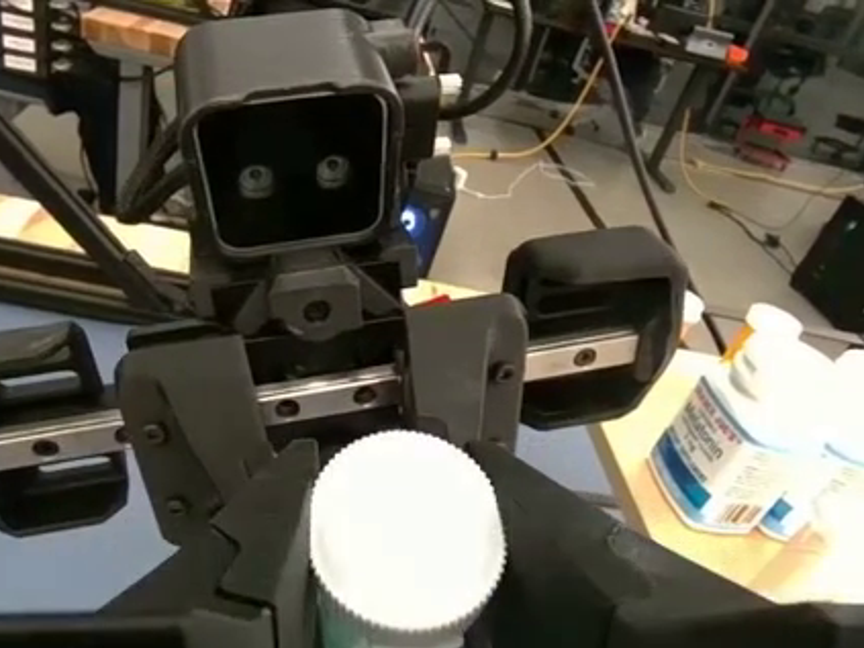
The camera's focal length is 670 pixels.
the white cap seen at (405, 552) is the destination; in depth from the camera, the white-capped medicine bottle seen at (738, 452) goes closer
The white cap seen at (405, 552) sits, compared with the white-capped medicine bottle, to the left in the photo.
